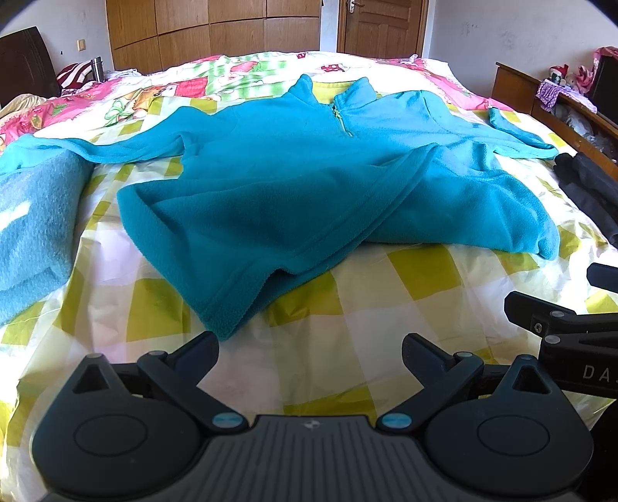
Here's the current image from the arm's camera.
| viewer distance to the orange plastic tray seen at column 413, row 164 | not found |
| bed pixel | column 386, row 309 |
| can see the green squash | N |
| pixel of the checked sheet | column 421, row 270 |
